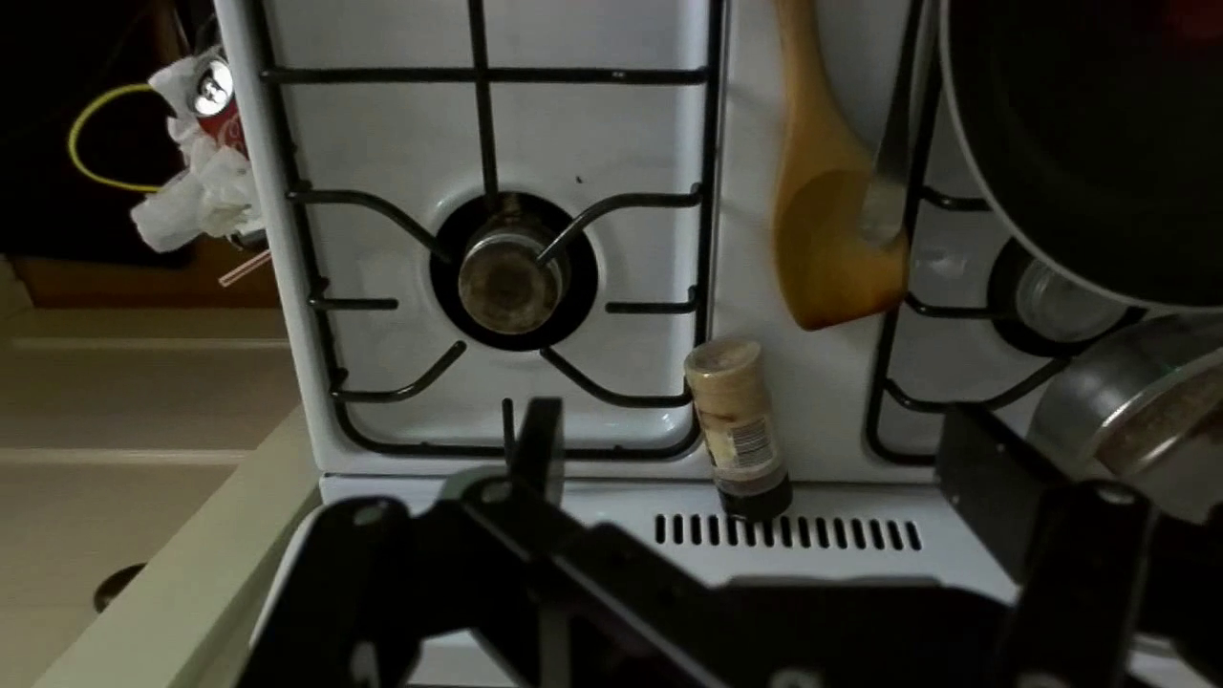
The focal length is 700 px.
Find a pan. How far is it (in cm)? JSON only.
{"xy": [1081, 77], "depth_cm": 30.6}
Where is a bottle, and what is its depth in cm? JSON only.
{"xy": [723, 376], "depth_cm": 37.0}
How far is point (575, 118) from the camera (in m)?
0.38
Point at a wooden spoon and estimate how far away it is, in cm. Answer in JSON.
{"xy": [838, 273], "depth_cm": 37.8}
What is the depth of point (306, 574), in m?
0.09
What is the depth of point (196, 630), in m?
0.49
